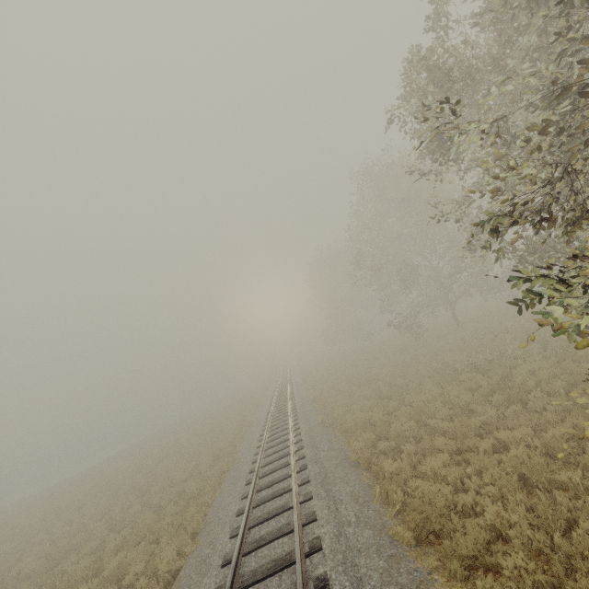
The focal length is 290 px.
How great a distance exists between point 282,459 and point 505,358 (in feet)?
36.7

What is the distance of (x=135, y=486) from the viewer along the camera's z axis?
2022cm

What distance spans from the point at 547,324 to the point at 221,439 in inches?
986

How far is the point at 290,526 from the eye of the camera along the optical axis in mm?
7379

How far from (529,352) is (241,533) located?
13859mm

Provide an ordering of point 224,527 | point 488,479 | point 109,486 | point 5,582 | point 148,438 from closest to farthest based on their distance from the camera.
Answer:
point 488,479, point 224,527, point 5,582, point 109,486, point 148,438

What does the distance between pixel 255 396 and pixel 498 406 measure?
34.9m

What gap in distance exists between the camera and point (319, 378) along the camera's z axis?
1283 inches

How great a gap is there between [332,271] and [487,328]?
28.4 meters

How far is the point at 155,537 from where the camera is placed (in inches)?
436

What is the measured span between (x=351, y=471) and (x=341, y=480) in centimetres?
51

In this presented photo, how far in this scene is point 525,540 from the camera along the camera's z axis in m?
4.85

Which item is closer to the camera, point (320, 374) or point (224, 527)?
point (224, 527)

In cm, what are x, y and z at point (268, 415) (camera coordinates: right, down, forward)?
(-204, 943, 2294)

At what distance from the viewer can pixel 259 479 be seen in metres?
11.3

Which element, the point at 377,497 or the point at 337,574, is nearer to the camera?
the point at 337,574

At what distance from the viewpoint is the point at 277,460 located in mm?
12453

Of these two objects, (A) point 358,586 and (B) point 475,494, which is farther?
(B) point 475,494

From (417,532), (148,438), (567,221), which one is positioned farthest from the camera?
(148,438)

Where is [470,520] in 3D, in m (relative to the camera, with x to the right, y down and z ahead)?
(3.56, 4.56, 5.95)
